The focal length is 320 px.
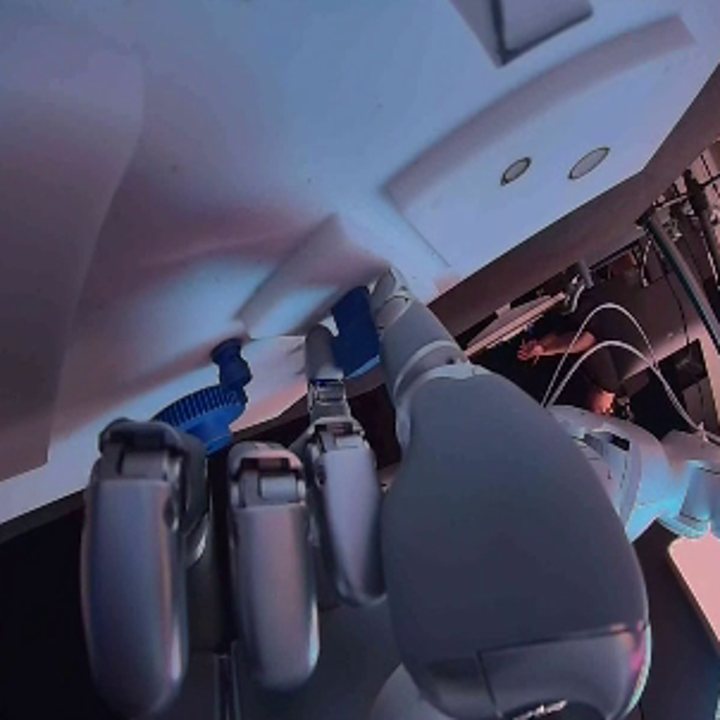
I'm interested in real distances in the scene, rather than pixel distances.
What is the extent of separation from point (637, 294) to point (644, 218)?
97.8 cm

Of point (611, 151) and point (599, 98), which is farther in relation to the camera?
point (611, 151)

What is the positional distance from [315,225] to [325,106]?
0.124ft

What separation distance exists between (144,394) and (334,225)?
0.100 meters

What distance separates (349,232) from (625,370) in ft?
5.282

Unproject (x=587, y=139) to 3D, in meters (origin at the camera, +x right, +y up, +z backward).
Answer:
(0.086, 0.073, -0.098)

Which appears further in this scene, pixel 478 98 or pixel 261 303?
pixel 261 303

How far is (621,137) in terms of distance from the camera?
10.2cm

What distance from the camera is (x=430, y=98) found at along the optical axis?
7.2 centimetres

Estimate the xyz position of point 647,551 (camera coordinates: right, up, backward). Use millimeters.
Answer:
(2022, -1032, -1523)

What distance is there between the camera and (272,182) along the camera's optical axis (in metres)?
0.076

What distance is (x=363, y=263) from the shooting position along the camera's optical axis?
0.125 metres

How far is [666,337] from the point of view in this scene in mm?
999

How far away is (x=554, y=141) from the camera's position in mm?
94

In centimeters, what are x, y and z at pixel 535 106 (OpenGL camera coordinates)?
(5.0, 6.2, -7.7)

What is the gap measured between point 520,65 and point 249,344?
0.136 m

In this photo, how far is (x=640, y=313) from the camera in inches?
43.07

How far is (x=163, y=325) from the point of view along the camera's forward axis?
0.316 feet

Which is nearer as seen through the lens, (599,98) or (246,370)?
(599,98)

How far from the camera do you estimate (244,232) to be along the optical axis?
8.5 cm

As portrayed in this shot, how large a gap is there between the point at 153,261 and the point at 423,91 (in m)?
0.073
